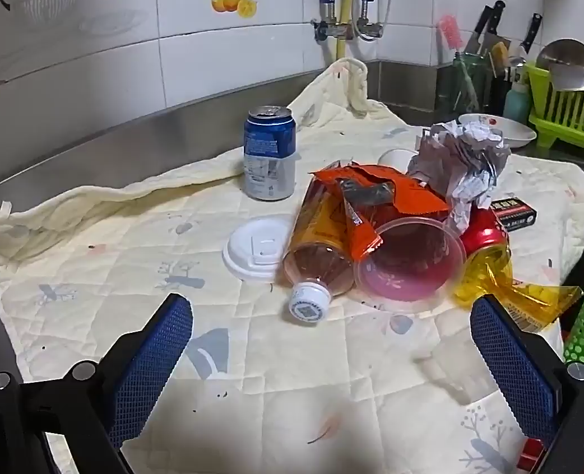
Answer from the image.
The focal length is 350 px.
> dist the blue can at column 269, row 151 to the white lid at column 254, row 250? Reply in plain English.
The vector from the blue can at column 269, row 151 to the white lid at column 254, row 250 has a length of 0.133 metres.
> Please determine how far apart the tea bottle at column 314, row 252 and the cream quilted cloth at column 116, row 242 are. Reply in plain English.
In the real scene, the tea bottle at column 314, row 252 and the cream quilted cloth at column 116, row 242 are separated by 0.255 metres, point to point.
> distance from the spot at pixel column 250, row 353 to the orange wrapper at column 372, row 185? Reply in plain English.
The estimated distance from the orange wrapper at column 372, row 185 to the spot at pixel column 250, row 353 is 0.163 metres.
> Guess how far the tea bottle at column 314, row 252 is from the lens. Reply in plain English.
The depth of the tea bottle at column 314, row 252 is 0.278 metres.
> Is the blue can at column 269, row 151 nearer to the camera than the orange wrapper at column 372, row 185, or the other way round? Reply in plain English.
Of the orange wrapper at column 372, row 185 and the blue can at column 269, row 151, the shallower in depth is the orange wrapper.
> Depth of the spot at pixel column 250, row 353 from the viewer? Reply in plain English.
The distance between the lens and the spot at pixel column 250, row 353 is 0.260 metres.
